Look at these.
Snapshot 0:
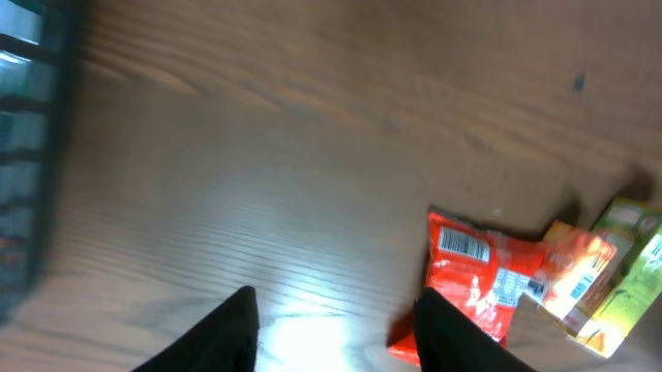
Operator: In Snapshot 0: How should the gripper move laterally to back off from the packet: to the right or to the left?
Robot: Left.
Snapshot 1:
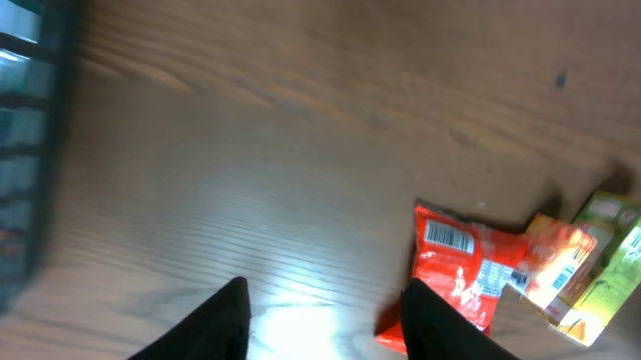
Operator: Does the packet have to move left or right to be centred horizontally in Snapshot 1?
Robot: Left.
